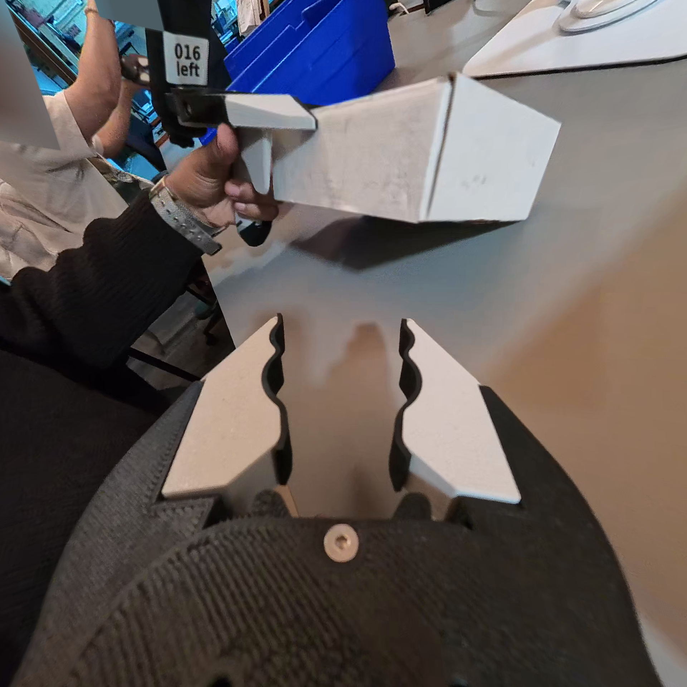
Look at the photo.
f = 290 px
Of the surface at (216, 261) and the surface at (318, 581), the one sitting further away is the surface at (216, 261).
distance from the surface at (598, 449) to the surface at (116, 379) is roughly 455 mm
The depth of the surface at (116, 379) is 357 mm.
The distance between the camera and the surface at (556, 222) comes out to 180 mm.
The surface at (598, 449) appears at a camera distance of 119 mm.
Relative to the camera, the surface at (580, 447) sits at a depth of 122 mm.
The vector from the surface at (580, 447) to the surface at (152, 210) has a length of 376 mm.
Along the camera's viewing axis, the surface at (152, 210) is 285 mm out.
